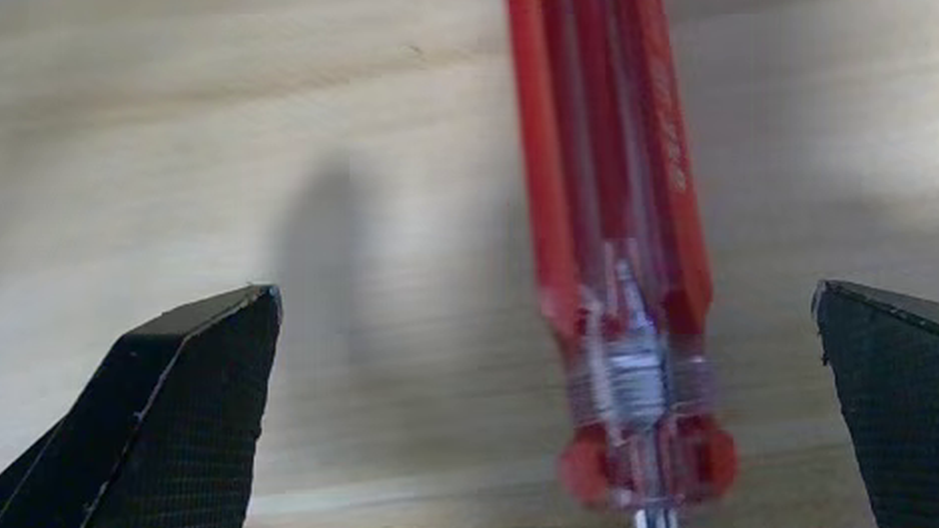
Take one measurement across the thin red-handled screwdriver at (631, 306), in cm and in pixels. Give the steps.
Physical span ~ 2.4 cm
Endpoints: (546, 317), (713, 296)
Span in the image = sqrt((713 - 546)**2 + (317 - 296)**2) = 168 px
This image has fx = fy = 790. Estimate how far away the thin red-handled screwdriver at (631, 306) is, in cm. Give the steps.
Distance = focal length * physical span / span in the image = 790 * 2.4 / 168 = 11.3 cm
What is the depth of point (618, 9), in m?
0.118
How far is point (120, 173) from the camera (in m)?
0.142
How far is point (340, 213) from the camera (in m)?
0.132
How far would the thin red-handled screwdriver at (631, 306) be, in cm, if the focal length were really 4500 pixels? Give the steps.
Distance = focal length * physical span / span in the image = 4500 * 2.4 / 168 = 64.3 cm
